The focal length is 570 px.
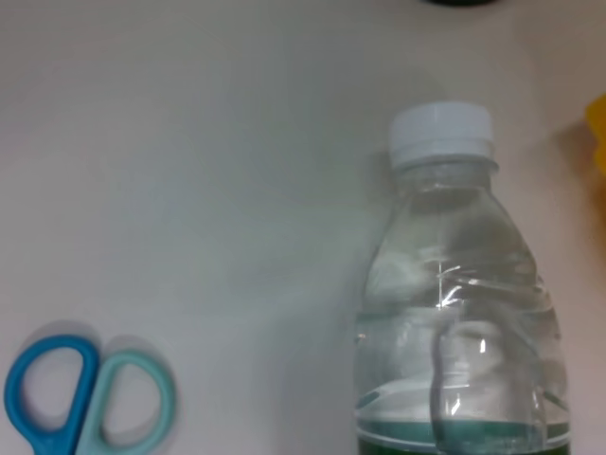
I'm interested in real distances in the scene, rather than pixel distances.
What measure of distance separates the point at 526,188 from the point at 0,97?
0.626ft

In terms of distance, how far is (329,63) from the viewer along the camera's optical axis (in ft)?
0.701

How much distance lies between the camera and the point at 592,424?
0.200 m

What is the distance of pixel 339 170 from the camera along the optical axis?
207 mm

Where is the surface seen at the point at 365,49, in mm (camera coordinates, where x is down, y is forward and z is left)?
(-67, 216, -21)

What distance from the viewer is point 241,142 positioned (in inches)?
8.13

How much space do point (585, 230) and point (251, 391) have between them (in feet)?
0.435

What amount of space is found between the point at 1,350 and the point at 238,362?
7.7cm

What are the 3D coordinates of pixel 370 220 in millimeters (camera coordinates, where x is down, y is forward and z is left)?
(-3, 205, -22)

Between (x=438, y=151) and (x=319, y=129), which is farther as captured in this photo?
(x=319, y=129)

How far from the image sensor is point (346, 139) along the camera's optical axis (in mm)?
209

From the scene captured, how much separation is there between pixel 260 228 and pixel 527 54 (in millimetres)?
122

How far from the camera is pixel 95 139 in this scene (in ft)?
0.665

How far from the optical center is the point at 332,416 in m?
0.194

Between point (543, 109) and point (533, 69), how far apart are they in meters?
0.016

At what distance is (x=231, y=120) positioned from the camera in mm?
207

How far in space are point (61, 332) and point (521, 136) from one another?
177 mm

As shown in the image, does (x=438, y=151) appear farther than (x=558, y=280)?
No

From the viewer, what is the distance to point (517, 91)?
8.56 inches

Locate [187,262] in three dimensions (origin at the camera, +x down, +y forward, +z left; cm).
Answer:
(1.1, 19.8, 4.2)
